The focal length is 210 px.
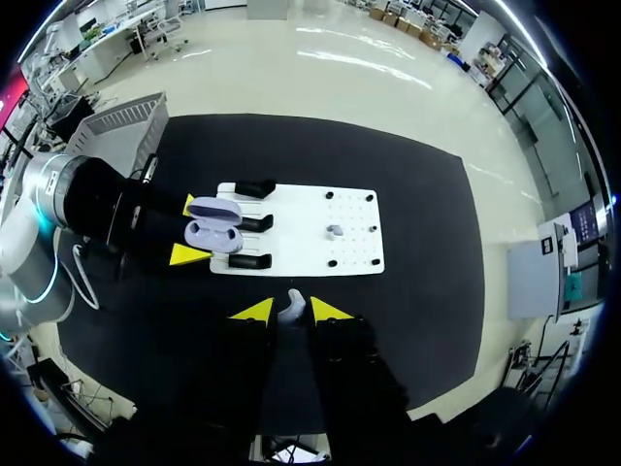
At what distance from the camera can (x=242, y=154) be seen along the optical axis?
370mm

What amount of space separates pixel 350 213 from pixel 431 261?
0.208 meters

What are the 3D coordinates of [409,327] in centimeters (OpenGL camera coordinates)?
(21.3, -19.4, -31.9)

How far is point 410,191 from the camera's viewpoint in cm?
40.1

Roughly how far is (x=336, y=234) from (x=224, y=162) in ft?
0.801

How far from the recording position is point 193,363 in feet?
0.830

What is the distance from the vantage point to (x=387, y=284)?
0.337 m

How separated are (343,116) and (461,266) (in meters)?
0.484

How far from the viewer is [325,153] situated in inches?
15.56

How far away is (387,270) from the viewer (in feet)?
1.130

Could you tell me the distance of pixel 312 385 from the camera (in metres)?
0.271

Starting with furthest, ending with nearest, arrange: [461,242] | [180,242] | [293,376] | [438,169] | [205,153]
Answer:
[438,169]
[461,242]
[205,153]
[293,376]
[180,242]

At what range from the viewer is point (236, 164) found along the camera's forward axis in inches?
14.28

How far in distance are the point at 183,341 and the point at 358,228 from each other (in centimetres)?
36.2

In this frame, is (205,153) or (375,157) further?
(375,157)

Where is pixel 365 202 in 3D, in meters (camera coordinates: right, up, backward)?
(0.125, 0.046, -0.372)

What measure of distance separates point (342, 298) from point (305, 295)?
0.205 feet

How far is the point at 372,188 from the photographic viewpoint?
15.23 inches

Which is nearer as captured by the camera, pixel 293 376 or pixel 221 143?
pixel 293 376

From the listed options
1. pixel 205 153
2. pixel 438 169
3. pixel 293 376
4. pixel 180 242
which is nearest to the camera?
pixel 180 242

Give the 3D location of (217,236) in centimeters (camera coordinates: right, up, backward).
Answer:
(-6.6, -0.8, -15.8)

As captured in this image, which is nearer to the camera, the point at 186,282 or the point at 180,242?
the point at 180,242

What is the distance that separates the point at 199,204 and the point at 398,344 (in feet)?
1.283
